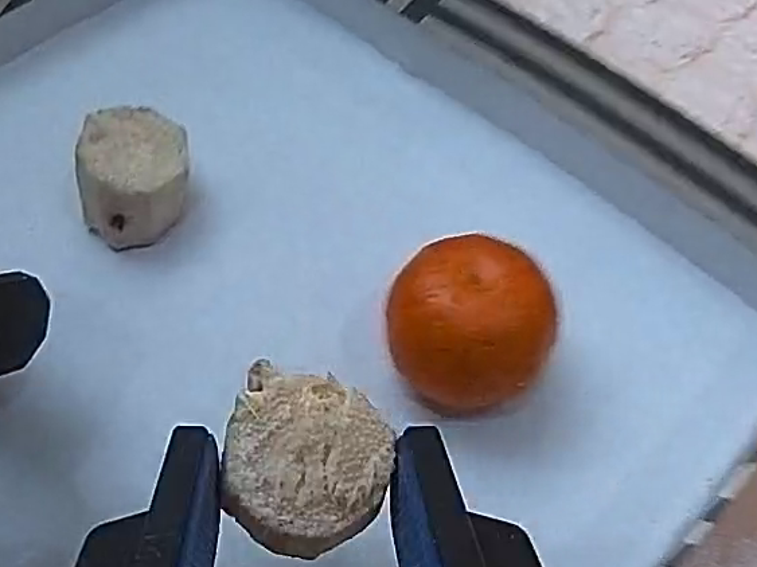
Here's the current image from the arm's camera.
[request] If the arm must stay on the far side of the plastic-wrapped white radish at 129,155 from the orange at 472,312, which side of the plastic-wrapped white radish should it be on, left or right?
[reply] left
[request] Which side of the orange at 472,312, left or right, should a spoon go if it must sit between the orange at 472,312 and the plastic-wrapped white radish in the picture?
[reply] left
